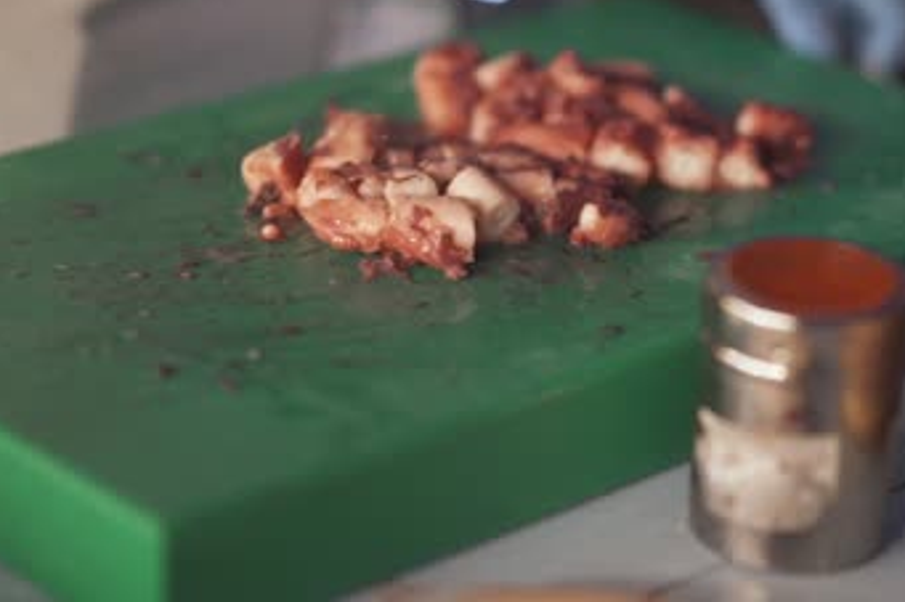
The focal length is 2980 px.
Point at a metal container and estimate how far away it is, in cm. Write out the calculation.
Pixel: (800, 404)
Endpoints: (781, 568), (818, 240)
Size in the image = sqrt((818 - 781)**2 + (568 - 240)**2) = 330 px
Physical size ~ 9.8 cm
Distance from the camera = focal length * physical size / size in the image = 2980 * 9.8 / 330 = 88.5 cm
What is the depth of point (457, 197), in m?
1.01
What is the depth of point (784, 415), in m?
0.87
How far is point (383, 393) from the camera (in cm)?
91.7
